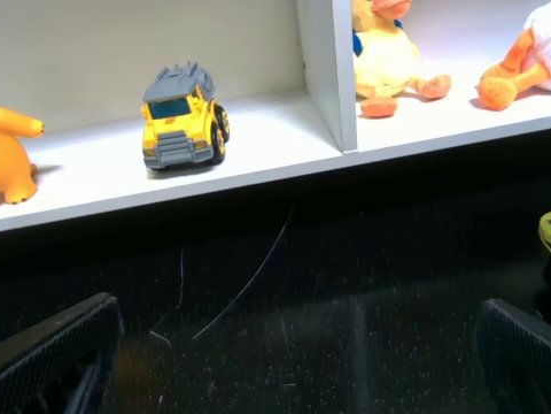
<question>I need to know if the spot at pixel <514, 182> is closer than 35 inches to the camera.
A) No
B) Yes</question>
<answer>B)</answer>
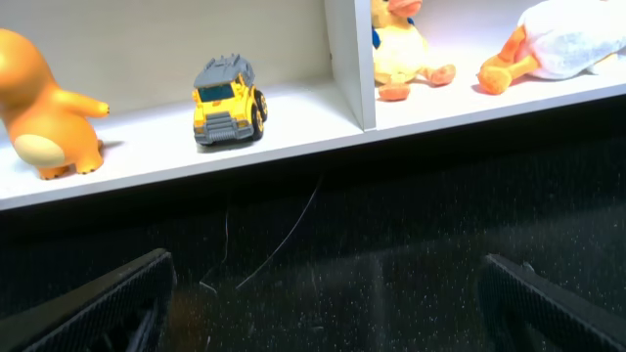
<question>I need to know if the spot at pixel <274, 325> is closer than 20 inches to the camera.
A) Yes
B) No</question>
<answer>A)</answer>
